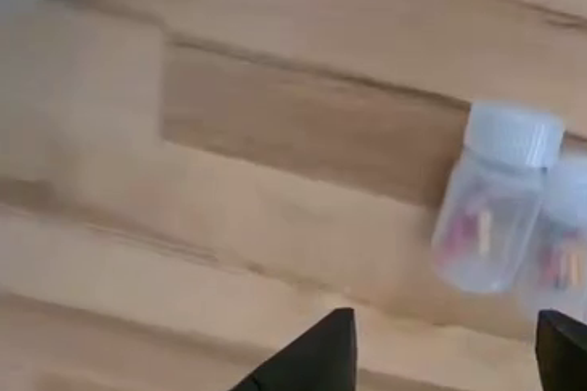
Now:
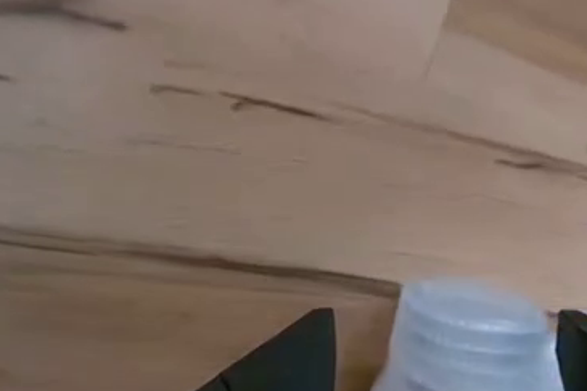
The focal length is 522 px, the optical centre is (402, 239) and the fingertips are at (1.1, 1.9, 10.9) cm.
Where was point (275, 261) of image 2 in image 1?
[395, 82]
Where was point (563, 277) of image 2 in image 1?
out of view
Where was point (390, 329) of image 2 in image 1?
[465, 133]
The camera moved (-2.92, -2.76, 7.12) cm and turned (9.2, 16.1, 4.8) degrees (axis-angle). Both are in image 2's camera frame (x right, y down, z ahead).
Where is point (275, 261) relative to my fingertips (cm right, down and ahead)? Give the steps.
In image 1: (395, 82)
Lens distortion: small
With the camera's turn undone = (395, 82) rotated by (-9.2, -16.1, -4.8) degrees = (236, 173)
Parallax in y = 173 - 261 = -88 px
Pixels from centre = 173 - 239 = -66 px
Depth = (focal length · move down - pixels from centre · move ahead) / parallax = (522 · (-2.76) - (-66) · 7.12) / (-88) = (-1440.72 - (-469.92)) / (-88) = -970.8 / (-88) = 11.0 cm
Right of the camera = (x - centre x) · depth / focal length = (275 - 402) · 11.0 / 522 = -2.7 cm
Down from the camera = (y - centre y) · depth / focal length = (261 - 239) · 11.0 / 522 = 0.5 cm
Offset = (right, down, depth) - fingertips = (-2.7, 0.5, 11.0) - (1.1, 1.9, 10.9) = (-3.8, -1.4, 0.1) cm
If I closed now, would that point be between the fingertips? maybe
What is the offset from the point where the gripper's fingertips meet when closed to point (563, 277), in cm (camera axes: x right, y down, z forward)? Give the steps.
In image 1: out of view, so can't triangulate
Depth by eye ≈ 13.2 cm
Right of the camera = (x - centre x) · depth / focal length = (563 - 402) · 13.2 / 522 = 4.1 cm
Down from the camera = (y - centre y) · depth / focal length = (277 - 239) · 13.2 / 522 = 1.0 cm
Offset = (right, down, depth) - fingertips = (4.1, 1.0, 13.2) - (1.1, 1.9, 10.9) = (3.0, -0.9, 2.3) cm
If I closed now, would that point be between the fingertips? no
